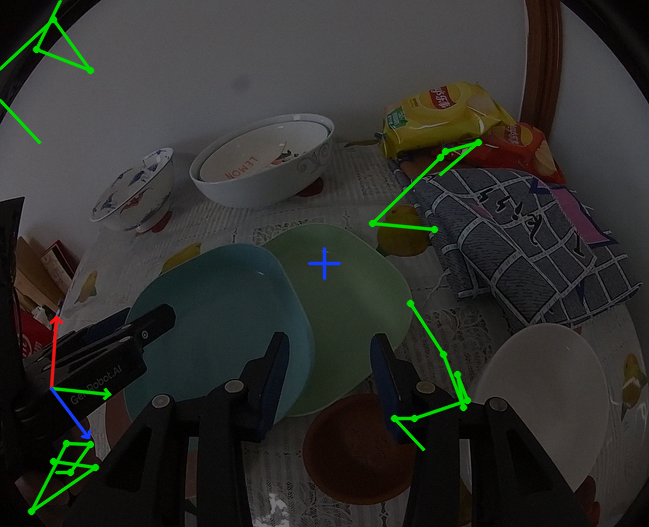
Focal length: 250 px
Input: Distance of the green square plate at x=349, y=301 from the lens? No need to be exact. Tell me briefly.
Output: Its depth is about 204 millimetres.
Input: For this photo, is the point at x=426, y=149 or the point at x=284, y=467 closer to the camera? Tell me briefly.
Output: The point at x=284, y=467 is nearer the lens.
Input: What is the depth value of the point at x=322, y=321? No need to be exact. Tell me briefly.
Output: Somewhere near 195 millimetres.
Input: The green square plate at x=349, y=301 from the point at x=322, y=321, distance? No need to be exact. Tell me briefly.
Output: Approximately 29 millimetres.
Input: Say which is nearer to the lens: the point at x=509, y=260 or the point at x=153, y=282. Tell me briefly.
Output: Pretty sure it's the point at x=509, y=260.
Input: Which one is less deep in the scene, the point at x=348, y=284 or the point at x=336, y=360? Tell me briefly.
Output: The point at x=336, y=360, I think.
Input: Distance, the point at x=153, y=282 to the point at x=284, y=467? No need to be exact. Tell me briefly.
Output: approx 175 millimetres
